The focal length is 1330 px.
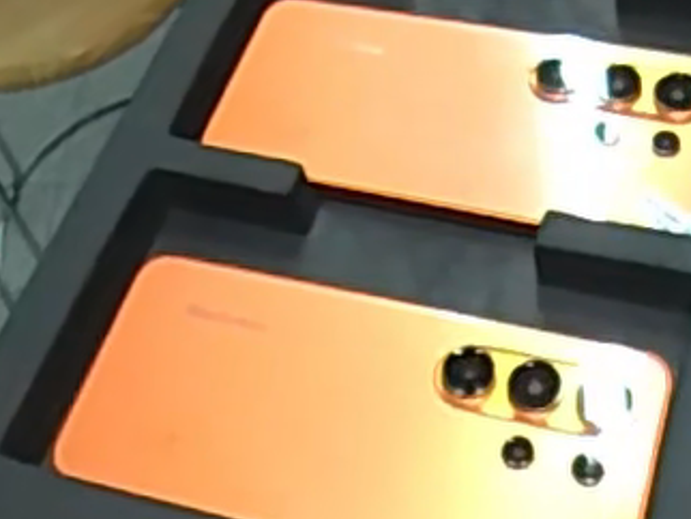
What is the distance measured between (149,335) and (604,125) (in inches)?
6.28

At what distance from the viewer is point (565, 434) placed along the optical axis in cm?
37.3

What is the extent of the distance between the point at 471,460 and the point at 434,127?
123 millimetres

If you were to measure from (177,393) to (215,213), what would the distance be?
6.6 centimetres

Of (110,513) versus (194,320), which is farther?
(194,320)

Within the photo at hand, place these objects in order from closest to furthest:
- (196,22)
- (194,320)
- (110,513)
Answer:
(110,513)
(194,320)
(196,22)

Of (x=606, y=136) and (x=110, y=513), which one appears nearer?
(x=110, y=513)

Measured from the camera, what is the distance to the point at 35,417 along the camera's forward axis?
1.314ft

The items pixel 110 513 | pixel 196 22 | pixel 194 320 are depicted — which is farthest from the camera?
pixel 196 22

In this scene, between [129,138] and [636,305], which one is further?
[129,138]

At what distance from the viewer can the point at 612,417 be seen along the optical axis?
372 millimetres

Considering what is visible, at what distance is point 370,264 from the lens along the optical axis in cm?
42.9

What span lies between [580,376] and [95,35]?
2.610 feet

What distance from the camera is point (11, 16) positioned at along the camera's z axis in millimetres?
1110

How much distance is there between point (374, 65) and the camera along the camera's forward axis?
18.16 inches

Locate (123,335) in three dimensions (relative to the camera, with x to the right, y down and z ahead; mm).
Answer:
(-68, 23, 415)

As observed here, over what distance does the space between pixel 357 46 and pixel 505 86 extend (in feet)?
0.185

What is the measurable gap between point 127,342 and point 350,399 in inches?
2.88

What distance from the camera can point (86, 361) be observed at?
0.411 metres

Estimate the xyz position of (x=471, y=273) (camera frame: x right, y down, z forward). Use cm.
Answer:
(4.0, 0.4, 42.0)

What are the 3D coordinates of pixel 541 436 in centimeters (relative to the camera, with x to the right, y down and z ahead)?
(5.5, 4.9, 37.5)

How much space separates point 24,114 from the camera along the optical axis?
1.544 metres

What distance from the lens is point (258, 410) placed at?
39.7 centimetres
